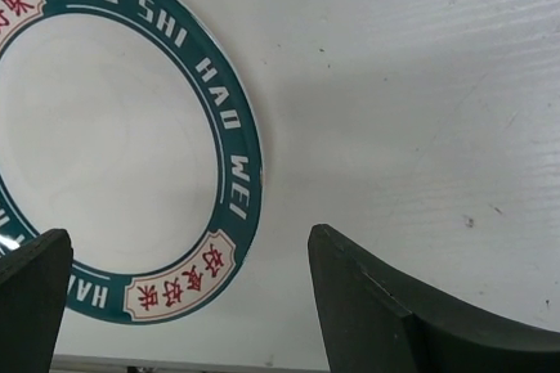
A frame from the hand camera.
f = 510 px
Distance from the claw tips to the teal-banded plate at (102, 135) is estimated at 112 millimetres.
